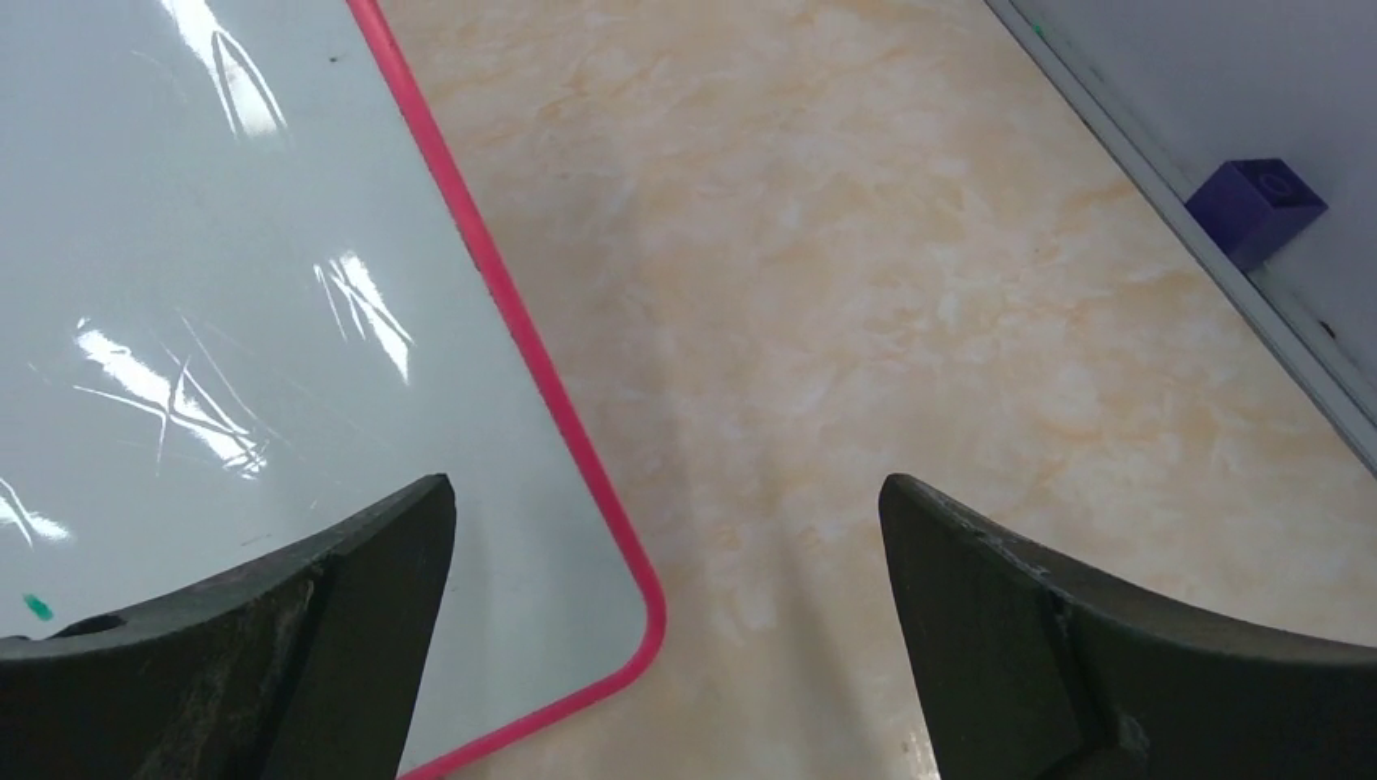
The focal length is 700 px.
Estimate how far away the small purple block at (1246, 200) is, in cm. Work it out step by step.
True span ≈ 4.2 cm
Edge pixels: (1216, 170), (1287, 241)
Span in pixels = sqrt((1287 - 1216)^2 + (241 - 170)^2) = 100 px
Distance = focal length * true span / span in pixels = 700 * 4.2 / 100 = 29.4 cm
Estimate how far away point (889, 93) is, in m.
0.348
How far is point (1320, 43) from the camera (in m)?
0.269
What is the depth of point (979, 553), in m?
0.100
